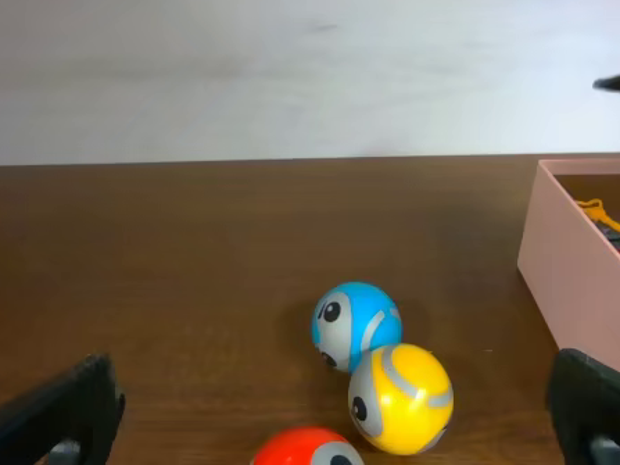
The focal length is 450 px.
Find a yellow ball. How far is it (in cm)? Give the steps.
Position in the image: (400, 383)
Edges: (348, 399), (452, 399)
Span in pixels = 452 - 348 = 104 px
Real span ~ 5.6 cm
Depth = focal length * real span / span in pixels = 450 * 5.6 / 104 = 24.2 cm
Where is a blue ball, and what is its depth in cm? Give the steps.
Position in the image: (357, 321)
Edges: (316, 347), (391, 300)
Span in pixels = sqrt((391 - 316)**2 + (347 - 300)**2) = 89 px
Real span ~ 5.7 cm
Depth = focal length * real span / span in pixels = 450 * 5.7 / 89 = 28.8 cm
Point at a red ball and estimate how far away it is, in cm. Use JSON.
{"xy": [307, 444], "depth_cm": 20.4}
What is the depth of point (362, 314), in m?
0.279
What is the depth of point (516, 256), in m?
0.418
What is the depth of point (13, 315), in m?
0.368
